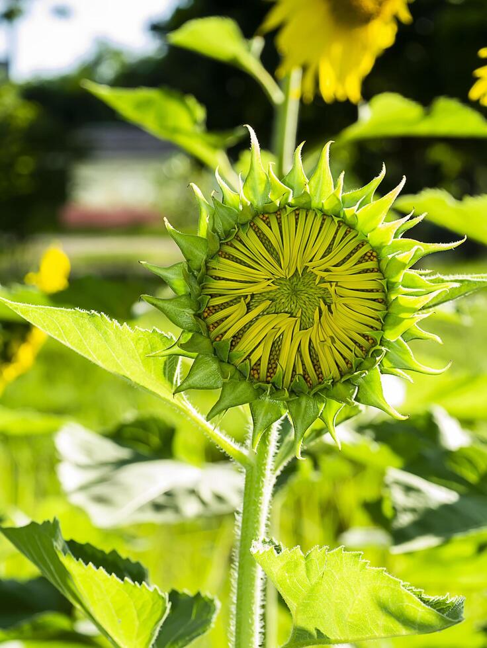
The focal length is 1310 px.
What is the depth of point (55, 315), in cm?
63.8
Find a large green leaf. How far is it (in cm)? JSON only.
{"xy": [139, 483], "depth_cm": 88.5}
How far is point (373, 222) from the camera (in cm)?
60.4
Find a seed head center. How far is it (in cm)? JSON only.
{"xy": [295, 297], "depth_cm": 60.8}
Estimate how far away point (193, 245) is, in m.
0.611
